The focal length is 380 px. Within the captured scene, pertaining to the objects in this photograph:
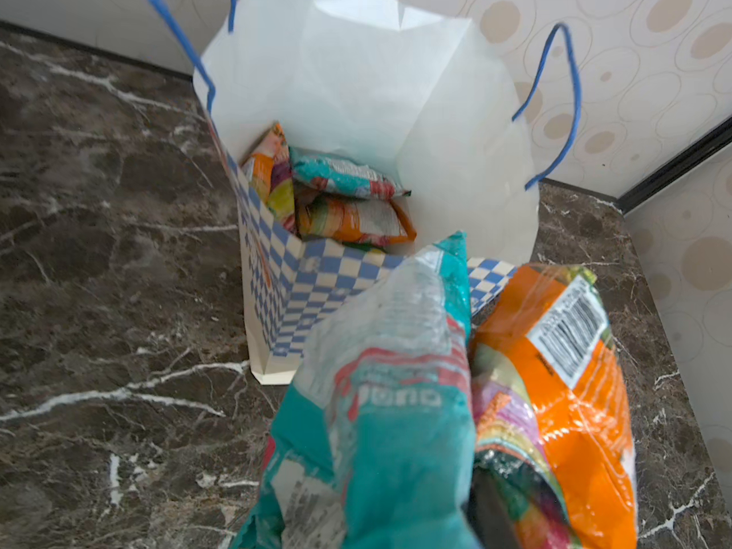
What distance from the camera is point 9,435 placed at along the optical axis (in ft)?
1.209

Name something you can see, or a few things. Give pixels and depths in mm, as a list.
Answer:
- teal packet (406,440): 67 mm

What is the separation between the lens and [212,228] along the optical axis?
49.6 centimetres

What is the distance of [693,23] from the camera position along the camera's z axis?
1.668ft

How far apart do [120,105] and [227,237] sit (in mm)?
204

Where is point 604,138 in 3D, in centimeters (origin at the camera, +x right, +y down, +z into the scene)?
(48.2, -25.8, 70.9)

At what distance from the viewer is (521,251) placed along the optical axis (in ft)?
0.930

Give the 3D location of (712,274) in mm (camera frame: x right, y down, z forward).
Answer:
(708, 0, 678)

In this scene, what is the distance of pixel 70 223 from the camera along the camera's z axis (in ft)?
1.485

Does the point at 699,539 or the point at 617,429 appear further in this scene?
the point at 699,539

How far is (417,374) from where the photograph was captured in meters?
0.074

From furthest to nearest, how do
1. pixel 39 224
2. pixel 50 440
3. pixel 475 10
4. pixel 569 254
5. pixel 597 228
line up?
pixel 597 228
pixel 569 254
pixel 475 10
pixel 39 224
pixel 50 440

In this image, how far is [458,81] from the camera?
398 mm

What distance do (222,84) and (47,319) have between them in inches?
11.10

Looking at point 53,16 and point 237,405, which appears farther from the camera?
point 53,16

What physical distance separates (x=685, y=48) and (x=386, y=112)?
51.8cm

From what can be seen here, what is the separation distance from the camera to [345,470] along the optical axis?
67 millimetres

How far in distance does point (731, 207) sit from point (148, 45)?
1.028 m
